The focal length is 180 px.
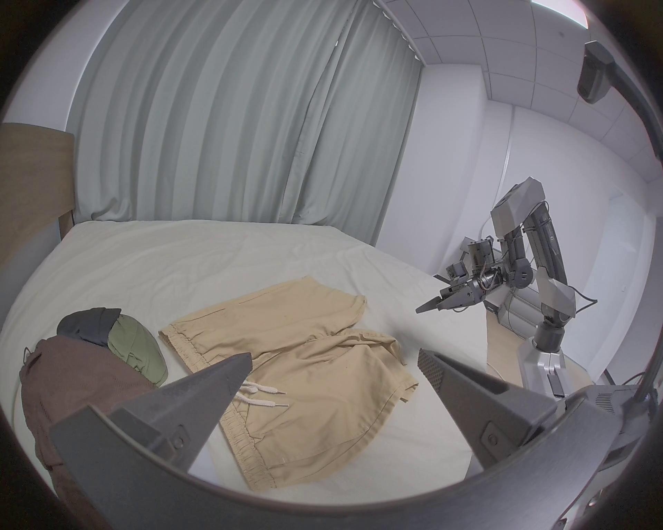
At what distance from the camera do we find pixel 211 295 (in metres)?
0.401

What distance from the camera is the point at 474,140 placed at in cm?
154.9

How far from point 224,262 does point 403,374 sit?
0.631m

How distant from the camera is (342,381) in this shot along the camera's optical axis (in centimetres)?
29.6

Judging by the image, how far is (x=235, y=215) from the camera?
112.0 centimetres

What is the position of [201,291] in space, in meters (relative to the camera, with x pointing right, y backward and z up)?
(-0.336, -0.399, -0.065)

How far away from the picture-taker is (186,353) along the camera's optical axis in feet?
0.721

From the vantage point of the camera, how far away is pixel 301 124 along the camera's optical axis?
3.559ft

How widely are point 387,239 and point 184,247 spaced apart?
2160 millimetres

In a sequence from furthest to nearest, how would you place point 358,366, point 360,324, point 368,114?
1. point 368,114
2. point 360,324
3. point 358,366

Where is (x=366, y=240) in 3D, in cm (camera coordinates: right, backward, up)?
(44.3, -222.0, 32.3)

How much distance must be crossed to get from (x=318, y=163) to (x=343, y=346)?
138.7 cm

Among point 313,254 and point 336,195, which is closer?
point 313,254

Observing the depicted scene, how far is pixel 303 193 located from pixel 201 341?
1.401m

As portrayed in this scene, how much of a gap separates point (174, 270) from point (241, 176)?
2.758ft

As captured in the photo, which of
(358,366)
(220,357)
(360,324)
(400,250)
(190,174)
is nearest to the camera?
(220,357)

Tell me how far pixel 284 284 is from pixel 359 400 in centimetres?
37.9

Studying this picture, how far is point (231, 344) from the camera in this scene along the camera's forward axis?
257 mm

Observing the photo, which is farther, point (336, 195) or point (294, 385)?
point (336, 195)

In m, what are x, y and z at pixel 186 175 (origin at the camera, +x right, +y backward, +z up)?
(-0.830, -0.785, 0.519)

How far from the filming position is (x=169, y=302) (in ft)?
1.057

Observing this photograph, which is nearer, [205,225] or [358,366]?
[358,366]

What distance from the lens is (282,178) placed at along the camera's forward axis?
123.4 cm
